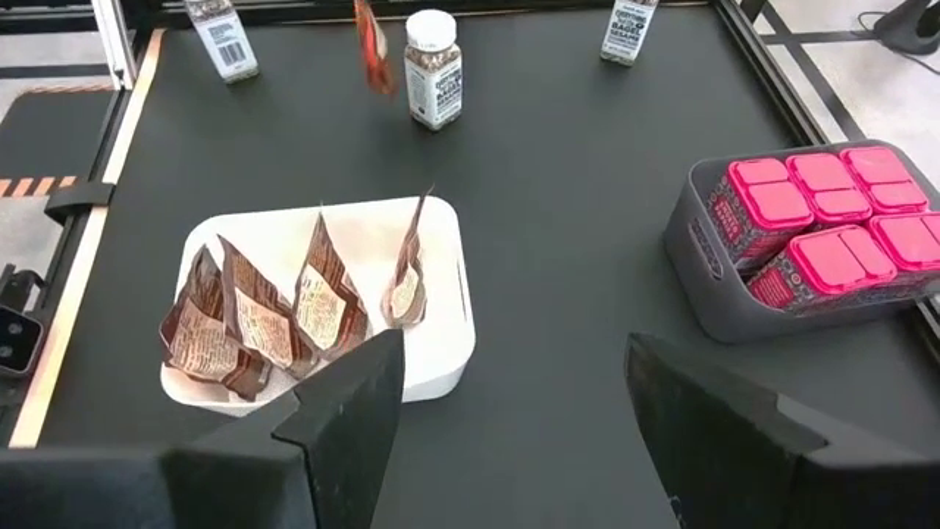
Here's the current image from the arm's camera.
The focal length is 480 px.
Q1. In the wrist camera's image, what's the vertical gap between the packet at (x=207, y=354) and the gripper's pointing direction (cm)?
A1. Offset is 9.6 cm down.

Q2. What is the current distance between the fingertips and the white-capped jar at (x=432, y=52) (cm)?
A2. That's about 38.7 cm.

Q3. How far to the left or right of where the gripper is pointing is the packet at (x=207, y=354) (cm)?
A3. About 17.2 cm to the left, I think.

Q4. What depth would a depth sensor at the camera report for the packet at (x=207, y=354) (cm)?
A4. Maybe 28.8 cm.

